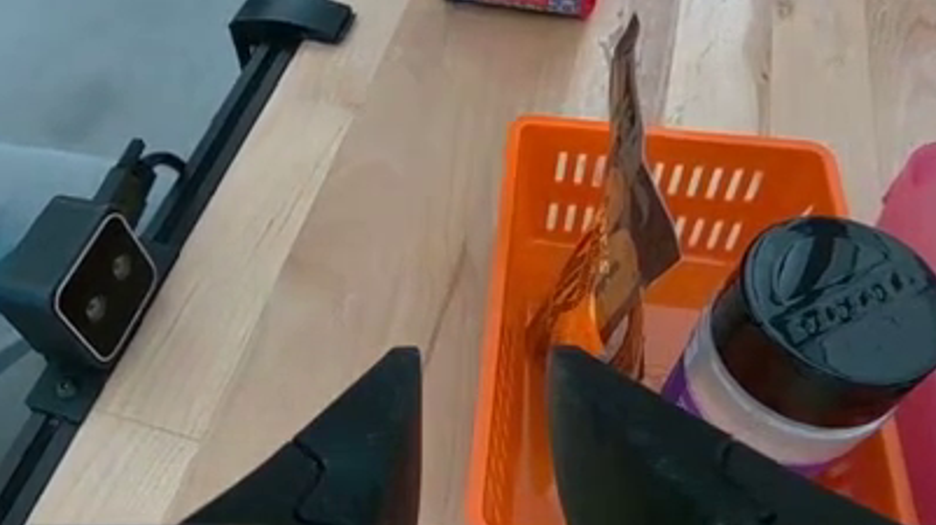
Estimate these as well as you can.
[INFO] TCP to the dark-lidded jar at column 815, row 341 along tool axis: 3.8 centimetres
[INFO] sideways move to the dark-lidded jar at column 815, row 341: 7.1 centimetres right
